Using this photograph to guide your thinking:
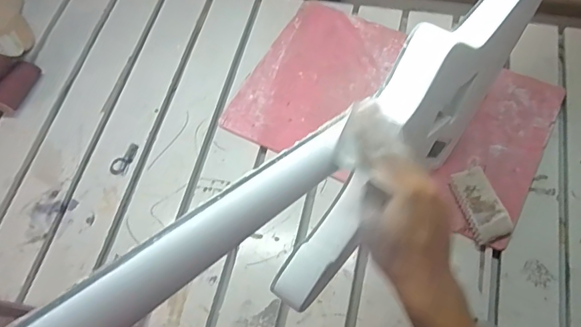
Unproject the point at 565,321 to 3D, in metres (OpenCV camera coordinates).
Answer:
(0.403, 0.232, 0.611)

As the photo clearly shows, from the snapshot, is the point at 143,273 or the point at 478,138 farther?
the point at 478,138

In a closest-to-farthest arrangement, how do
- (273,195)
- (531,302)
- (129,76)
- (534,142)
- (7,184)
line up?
(273,195) < (531,302) < (534,142) < (7,184) < (129,76)

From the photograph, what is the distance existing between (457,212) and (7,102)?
0.843m

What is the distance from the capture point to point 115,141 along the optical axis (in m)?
0.879

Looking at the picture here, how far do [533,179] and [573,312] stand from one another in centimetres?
21.9

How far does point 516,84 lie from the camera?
0.781m

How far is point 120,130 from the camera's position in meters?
0.888

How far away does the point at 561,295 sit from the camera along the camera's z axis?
0.627 meters

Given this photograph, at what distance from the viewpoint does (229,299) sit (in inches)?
27.99

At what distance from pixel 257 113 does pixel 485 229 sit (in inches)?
17.52

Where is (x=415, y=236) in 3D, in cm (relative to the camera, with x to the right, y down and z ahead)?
(10.1, 5.9, 35.3)

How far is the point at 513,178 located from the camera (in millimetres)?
710

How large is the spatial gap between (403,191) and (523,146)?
0.487 m

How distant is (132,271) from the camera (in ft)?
0.809

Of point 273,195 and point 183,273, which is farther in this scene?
point 273,195

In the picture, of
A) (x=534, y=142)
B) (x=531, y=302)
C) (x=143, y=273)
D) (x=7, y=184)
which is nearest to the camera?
(x=143, y=273)

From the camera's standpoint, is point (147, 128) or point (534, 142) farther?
point (147, 128)

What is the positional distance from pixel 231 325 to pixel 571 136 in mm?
648

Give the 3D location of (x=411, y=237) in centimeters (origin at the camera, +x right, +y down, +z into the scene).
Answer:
(9.8, 5.9, 35.4)

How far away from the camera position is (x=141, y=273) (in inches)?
9.90

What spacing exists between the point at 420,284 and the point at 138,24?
858 mm

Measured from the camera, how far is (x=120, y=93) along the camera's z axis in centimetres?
93.7
